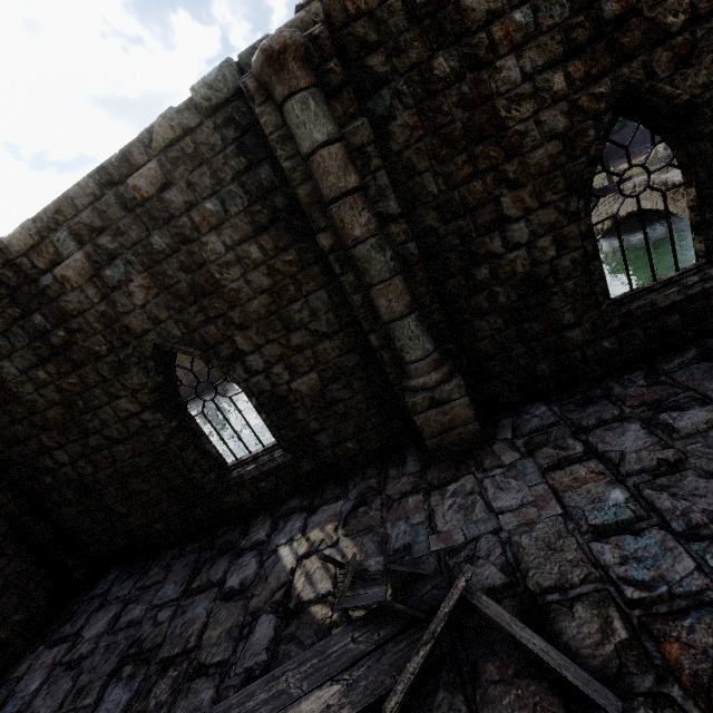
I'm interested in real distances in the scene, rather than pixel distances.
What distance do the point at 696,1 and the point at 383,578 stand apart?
26.9ft

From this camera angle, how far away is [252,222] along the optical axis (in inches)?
226

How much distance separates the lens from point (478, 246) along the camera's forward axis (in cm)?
573

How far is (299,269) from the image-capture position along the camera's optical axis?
599cm

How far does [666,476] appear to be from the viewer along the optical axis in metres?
4.32

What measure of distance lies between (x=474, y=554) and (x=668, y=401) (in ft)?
12.1

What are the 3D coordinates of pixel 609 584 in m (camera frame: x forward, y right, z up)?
(3.63, 2.58, -2.32)

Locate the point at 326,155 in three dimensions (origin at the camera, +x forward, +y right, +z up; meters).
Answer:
(4.81, -0.40, 2.71)

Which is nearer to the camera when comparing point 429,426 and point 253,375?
point 429,426

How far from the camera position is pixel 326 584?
5336 mm

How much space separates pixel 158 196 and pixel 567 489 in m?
7.39

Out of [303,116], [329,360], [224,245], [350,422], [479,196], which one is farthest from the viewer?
[350,422]

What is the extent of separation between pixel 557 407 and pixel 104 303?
26.8 feet

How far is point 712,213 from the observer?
5477 millimetres

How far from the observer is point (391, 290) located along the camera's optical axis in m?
5.51

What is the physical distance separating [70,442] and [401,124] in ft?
28.8

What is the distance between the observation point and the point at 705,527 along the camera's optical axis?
369cm

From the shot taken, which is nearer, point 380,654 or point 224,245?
point 380,654

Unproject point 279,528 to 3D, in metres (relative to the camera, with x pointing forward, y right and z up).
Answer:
(7.05, -1.53, -3.40)

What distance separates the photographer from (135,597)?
7.26 meters

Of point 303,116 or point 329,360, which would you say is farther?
point 329,360

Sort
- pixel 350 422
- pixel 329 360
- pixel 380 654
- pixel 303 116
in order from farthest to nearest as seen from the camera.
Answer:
pixel 350 422
pixel 329 360
pixel 303 116
pixel 380 654

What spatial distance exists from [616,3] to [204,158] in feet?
19.4
